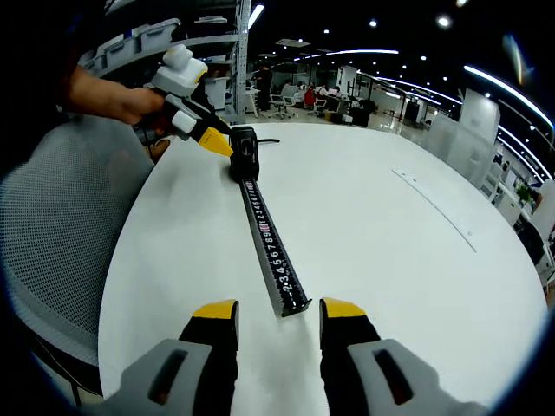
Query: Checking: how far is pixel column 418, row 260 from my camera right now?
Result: 7.6 in
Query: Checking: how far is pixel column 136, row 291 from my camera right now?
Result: 5.4 in
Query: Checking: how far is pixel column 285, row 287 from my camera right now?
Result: 5.9 in
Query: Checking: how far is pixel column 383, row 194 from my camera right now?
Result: 12.2 in
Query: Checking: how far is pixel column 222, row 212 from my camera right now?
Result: 9.5 in
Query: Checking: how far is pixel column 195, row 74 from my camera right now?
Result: 7.4 in
